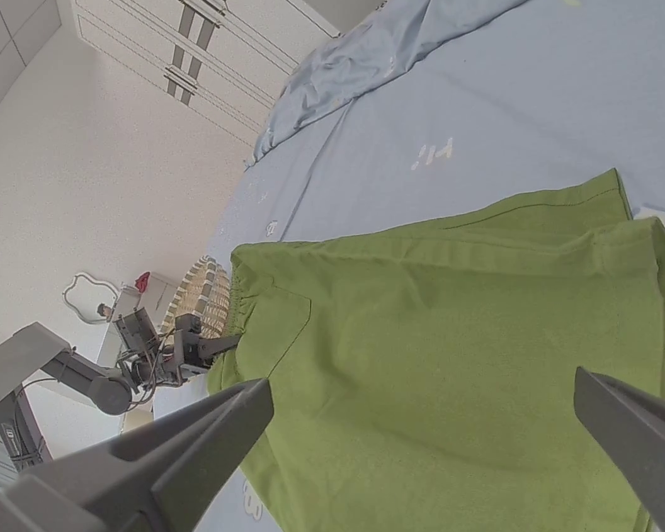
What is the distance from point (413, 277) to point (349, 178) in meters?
0.262

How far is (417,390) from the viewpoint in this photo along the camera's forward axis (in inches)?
7.52

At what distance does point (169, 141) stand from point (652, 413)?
2849mm

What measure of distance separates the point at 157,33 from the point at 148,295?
2328 mm

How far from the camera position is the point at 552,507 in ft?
0.343

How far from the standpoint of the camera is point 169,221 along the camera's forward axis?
272.9cm

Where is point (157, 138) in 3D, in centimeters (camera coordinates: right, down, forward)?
(-139.1, -92.6, 234.1)

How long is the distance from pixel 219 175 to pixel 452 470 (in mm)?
2719

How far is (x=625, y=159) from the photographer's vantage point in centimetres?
13.0

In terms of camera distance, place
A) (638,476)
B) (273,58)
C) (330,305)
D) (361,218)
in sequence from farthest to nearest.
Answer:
(273,58)
(361,218)
(330,305)
(638,476)

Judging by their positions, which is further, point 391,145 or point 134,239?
point 134,239

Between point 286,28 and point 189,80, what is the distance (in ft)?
3.244

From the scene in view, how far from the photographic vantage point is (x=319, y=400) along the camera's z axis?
24.3cm

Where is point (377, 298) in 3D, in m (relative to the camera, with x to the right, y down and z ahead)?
(0.033, 0.024, 0.242)

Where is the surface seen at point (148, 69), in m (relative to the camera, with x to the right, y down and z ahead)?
(-1.296, -1.233, 1.872)

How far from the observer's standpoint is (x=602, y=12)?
6.47 inches

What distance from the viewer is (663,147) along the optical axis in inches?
4.34

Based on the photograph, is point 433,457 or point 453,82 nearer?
point 433,457

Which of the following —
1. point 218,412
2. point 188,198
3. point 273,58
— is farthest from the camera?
point 188,198

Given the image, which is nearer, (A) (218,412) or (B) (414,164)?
(A) (218,412)

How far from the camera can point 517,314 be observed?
155mm

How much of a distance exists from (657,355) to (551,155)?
146mm

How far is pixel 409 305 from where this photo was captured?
0.710ft
